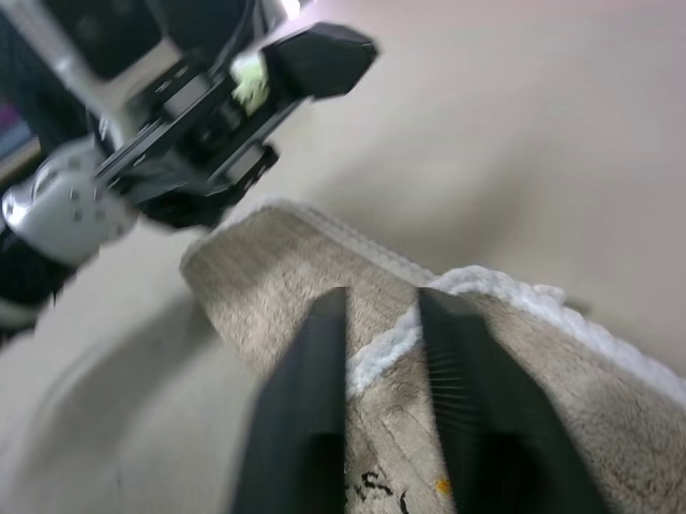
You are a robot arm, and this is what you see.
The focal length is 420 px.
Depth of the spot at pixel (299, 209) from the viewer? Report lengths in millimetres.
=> 333 mm
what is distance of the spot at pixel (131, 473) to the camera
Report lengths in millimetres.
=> 239 mm
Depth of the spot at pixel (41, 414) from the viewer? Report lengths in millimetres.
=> 304 mm
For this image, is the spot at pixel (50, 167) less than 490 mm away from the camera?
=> yes
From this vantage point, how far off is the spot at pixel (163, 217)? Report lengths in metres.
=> 0.207 m
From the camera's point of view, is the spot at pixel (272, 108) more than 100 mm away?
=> yes
